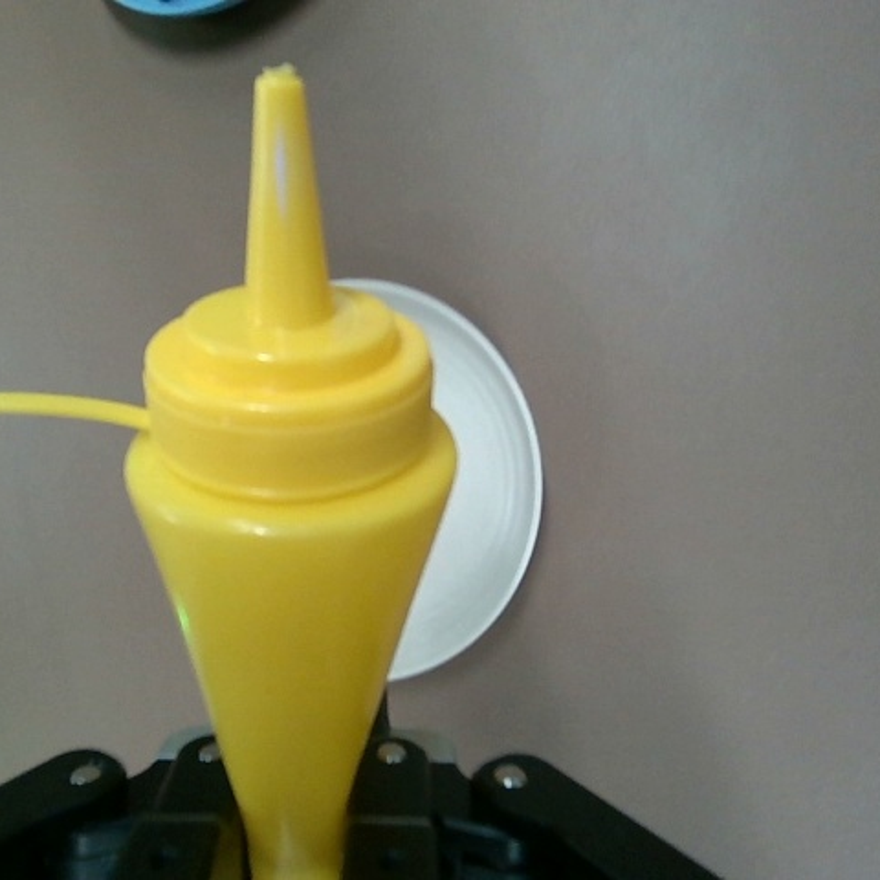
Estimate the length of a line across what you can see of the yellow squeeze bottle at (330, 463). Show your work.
True span ≈ 4.0 cm
Endpoints: (143, 524), (445, 427)
Span in pixels = √((445 - 143)² + (524 - 427)²) = 317 px
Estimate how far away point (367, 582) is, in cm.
8.5
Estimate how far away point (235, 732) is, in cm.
10.1
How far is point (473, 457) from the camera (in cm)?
34.6
